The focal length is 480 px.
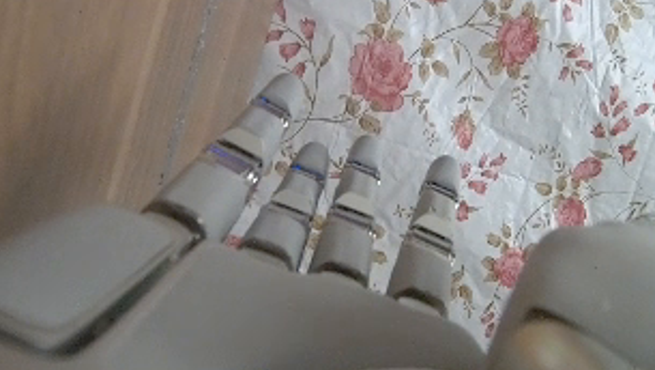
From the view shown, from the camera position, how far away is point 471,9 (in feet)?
1.873

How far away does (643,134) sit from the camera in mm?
602

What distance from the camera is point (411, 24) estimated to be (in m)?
0.573

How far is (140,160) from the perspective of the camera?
284mm

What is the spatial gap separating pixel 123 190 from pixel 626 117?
612 millimetres

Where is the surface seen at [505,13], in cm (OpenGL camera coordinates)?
(22.5, 19.9, -57.1)

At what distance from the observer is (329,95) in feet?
1.935

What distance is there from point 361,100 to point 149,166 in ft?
1.103

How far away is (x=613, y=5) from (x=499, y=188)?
262 millimetres

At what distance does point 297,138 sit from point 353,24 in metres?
0.146

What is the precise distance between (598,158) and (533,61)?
0.157m

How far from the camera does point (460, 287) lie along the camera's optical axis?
65.3cm

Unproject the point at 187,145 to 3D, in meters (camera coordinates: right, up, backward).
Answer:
(-0.103, 0.029, -0.376)

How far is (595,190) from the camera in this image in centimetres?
62.7

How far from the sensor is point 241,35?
1.388ft

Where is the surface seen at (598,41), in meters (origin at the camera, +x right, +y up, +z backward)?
(0.352, 0.172, -0.578)

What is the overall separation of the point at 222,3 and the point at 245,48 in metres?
0.123

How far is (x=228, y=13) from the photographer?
360mm
